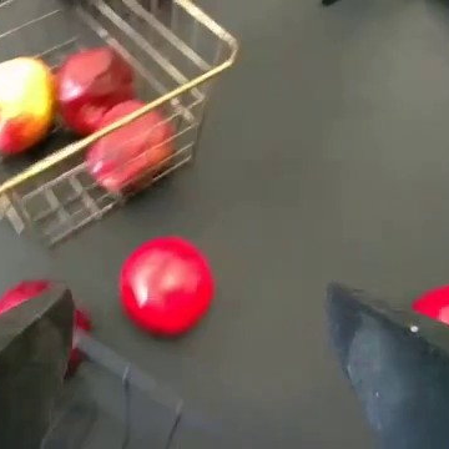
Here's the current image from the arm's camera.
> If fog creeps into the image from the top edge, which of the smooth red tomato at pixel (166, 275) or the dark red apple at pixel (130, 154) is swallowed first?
the dark red apple
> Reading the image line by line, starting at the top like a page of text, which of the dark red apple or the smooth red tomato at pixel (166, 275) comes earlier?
the dark red apple
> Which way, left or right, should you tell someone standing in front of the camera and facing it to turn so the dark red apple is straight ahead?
right
